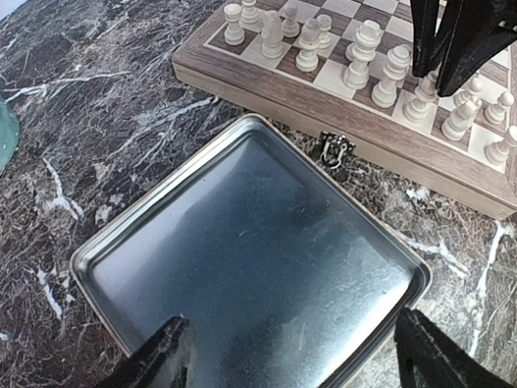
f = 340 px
The forward offset of the silver tray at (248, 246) from the gripper's fingertips along the approach axis is 0.100 m.
From the viewpoint of this photo, the square wooden chessboard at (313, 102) is 0.230 m away.
In the left-right direction, the silver tray is displaced from the claw by 0.028 m to the left.
Relative to my fingers, the square wooden chessboard is on my right.
